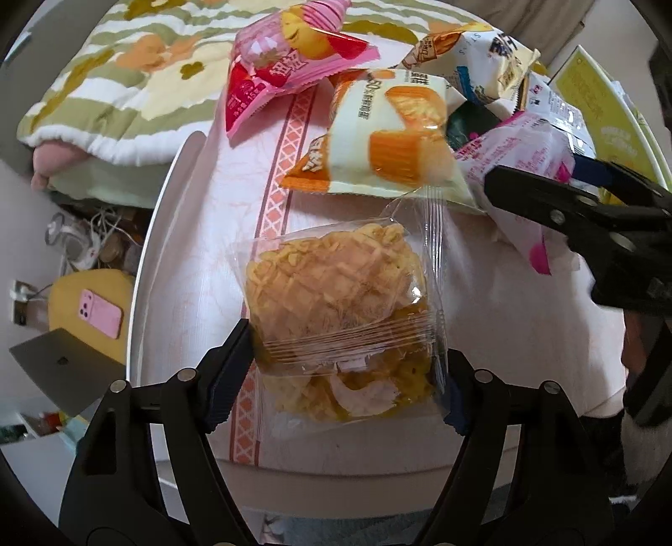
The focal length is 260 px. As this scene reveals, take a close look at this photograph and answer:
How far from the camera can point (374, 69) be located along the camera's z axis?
0.431 ft

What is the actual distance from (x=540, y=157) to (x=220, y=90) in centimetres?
49.7

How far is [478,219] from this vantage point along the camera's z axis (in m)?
0.172

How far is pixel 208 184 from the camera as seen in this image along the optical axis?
0.154 m

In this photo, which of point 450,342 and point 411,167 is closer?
point 411,167

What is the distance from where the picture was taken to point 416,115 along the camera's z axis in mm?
114

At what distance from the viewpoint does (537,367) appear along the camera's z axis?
148mm

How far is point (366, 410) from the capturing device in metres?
0.093

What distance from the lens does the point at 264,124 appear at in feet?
0.563

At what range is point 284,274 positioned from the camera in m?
0.102

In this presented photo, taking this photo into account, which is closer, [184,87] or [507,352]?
[507,352]

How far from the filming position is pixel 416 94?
0.118m

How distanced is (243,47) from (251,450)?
0.817ft

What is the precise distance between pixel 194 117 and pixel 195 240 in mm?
344

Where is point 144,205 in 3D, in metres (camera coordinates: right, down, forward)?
(-0.533, -0.146, 0.560)

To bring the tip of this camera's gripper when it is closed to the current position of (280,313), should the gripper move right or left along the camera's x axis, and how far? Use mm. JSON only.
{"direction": "left", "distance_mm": 22}

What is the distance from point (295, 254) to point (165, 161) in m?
0.418

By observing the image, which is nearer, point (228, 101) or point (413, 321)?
point (413, 321)

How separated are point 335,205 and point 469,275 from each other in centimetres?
10.1

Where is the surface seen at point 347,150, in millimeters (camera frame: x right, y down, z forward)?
(5, -53, 120)

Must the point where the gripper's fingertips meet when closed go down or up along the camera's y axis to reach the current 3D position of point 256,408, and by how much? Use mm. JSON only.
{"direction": "down", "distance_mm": 51}

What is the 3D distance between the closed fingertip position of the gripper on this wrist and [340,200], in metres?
0.078

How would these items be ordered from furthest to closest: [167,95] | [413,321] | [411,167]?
[167,95], [411,167], [413,321]

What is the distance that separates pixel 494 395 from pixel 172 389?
0.101 meters

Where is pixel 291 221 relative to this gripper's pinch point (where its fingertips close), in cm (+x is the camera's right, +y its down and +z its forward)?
(-2.7, -5.7, 2.5)

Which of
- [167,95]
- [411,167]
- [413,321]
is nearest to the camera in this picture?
[413,321]

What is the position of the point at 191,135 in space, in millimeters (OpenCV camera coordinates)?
(-84, -71, 120)
